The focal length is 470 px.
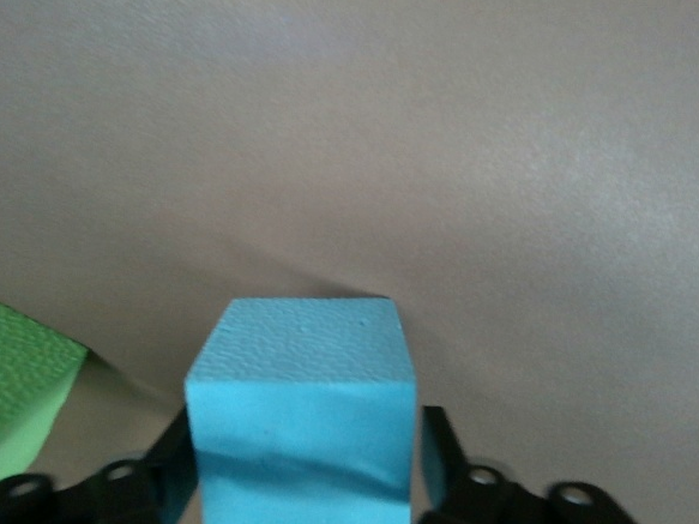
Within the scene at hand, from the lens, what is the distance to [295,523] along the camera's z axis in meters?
0.127

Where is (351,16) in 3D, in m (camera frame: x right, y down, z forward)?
(0.001, -0.076, 0.143)

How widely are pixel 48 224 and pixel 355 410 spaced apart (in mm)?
127

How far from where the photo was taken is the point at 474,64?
14.7 cm

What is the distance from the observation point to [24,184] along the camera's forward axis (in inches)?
6.20

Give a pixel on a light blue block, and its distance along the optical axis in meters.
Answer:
[302, 422], 0.118 meters

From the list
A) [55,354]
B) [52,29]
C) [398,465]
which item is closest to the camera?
[398,465]

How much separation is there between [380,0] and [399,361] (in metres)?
0.108

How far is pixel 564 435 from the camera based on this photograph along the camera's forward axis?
18.9 centimetres

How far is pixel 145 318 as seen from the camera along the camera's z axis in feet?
0.566

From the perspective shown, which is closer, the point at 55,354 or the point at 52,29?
the point at 52,29

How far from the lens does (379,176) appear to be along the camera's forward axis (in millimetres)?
158

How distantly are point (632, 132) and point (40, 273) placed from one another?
0.213 meters

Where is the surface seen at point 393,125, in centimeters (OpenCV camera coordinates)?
(1.5, -4.5, 15.3)

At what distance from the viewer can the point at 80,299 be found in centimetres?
17.0

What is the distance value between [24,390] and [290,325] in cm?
8.9

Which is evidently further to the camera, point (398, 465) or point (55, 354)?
point (55, 354)

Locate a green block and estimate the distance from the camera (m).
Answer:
(5,395), 0.142 m

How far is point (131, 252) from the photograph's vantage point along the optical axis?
165 millimetres
